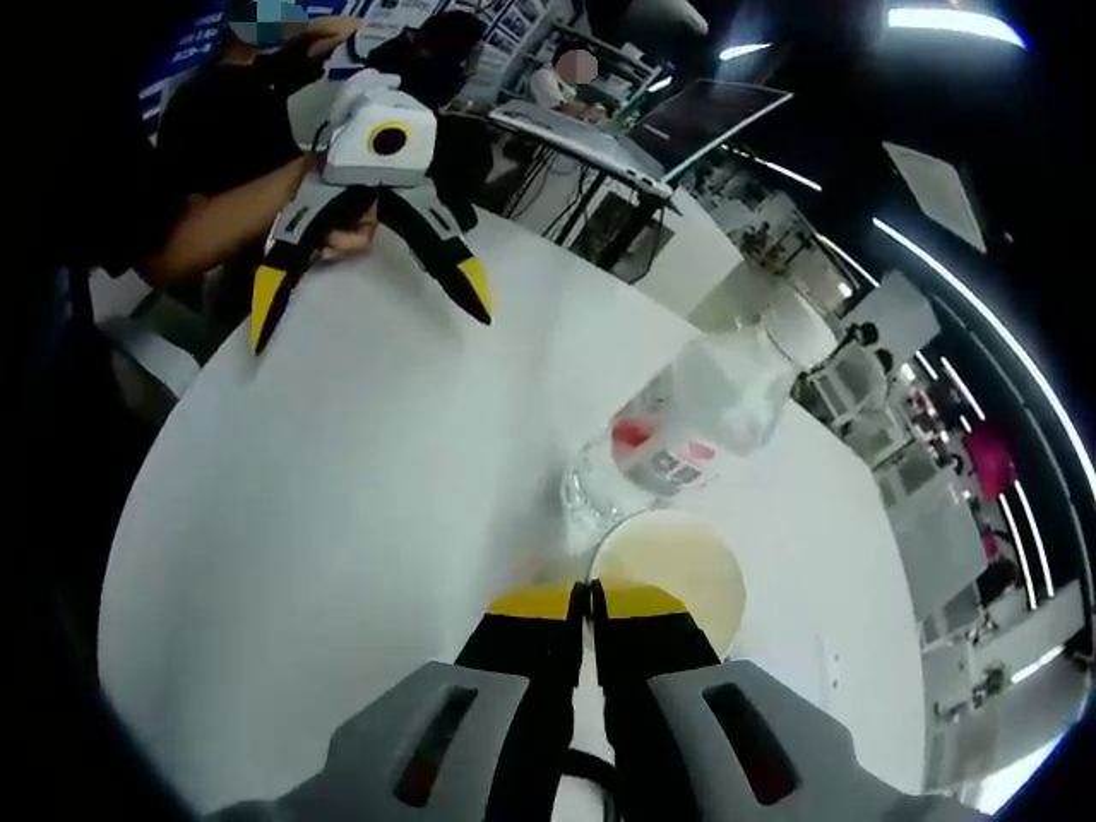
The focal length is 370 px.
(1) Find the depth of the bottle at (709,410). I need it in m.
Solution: about 0.144 m
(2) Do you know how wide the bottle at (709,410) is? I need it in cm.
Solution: about 5.2 cm
